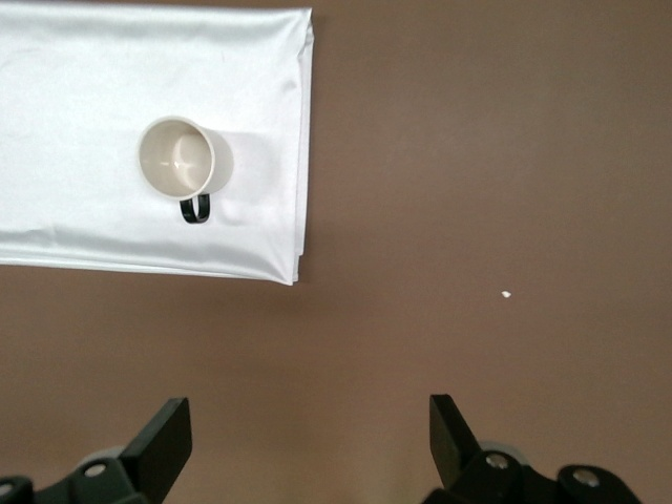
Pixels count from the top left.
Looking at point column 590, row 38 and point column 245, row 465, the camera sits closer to point column 590, row 38.
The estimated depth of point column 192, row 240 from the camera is 56 centimetres.
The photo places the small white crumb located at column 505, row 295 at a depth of 55 centimetres.
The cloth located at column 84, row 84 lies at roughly 54 centimetres from the camera.
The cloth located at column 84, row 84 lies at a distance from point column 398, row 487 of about 72 centimetres.
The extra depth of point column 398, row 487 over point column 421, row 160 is 8 centimetres.
